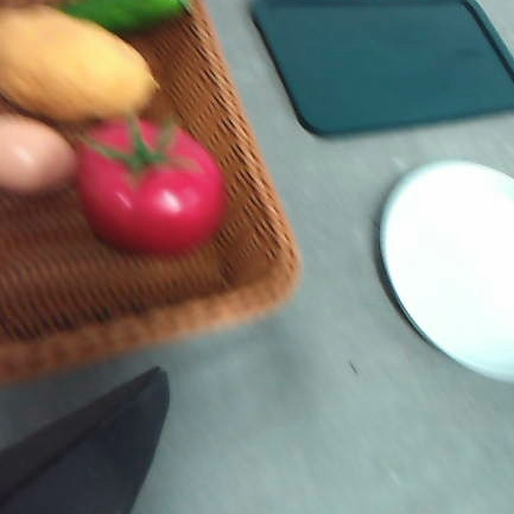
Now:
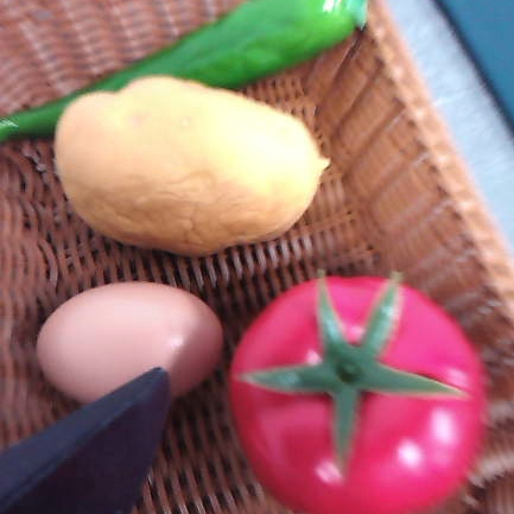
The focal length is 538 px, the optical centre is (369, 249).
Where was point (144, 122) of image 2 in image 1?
[43, 31]
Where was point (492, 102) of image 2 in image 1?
[281, 84]
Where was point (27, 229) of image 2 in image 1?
out of view
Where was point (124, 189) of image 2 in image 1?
[25, 64]
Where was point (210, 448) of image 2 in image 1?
[59, 234]
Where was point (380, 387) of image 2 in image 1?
[161, 165]
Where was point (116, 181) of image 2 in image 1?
[21, 59]
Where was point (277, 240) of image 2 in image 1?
hidden
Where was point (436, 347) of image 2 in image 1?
[196, 156]
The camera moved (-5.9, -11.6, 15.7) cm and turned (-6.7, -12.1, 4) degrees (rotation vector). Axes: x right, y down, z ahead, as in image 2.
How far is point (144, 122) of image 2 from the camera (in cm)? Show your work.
In image 1: (43, 31)
Lens distortion: small
Corrected for the turn = (43, 31) rotated by (6.7, 12.1, -4) degrees = (156, -1)
Shift in y = -1 - 122 = -123 px
Pixels from centre = -1 - 249 = -250 px
Depth = (focal length * move down - pixels from centre * move ahead) / shift = (538 * (-11.6) - (-250) * 15.7) / (-123) = (-6240.8 - (-3925)) / (-123) = -2315.8 / (-123) = 18.8 cm
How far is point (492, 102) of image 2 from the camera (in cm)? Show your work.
In image 1: (281, 84)
Lens distortion: small
Corrected for the turn = (281, 84) rotated by (6.7, 12.1, -4) degrees = (380, 18)
Shift in x = 380 - 492 = -112 px
Pixels from centre = 380 - 369 = 11 px
Depth = (focal length * move right - pixels from centre * move ahead) / shift = (538 * (-5.9) - 11 * 15.7) / (-112) = (-3174.2 - 172.7) / (-112) = -3346.9 / (-112) = 29.9 cm
